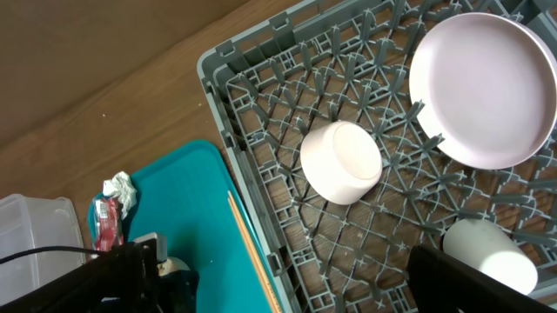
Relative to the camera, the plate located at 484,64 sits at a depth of 31 centimeters.
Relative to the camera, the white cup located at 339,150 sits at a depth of 36 centimeters.
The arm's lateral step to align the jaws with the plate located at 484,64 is 23 centimeters right.
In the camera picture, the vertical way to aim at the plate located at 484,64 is up.
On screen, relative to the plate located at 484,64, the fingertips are lower.
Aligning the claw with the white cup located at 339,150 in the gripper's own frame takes 8 centimeters right and 7 centimeters down.
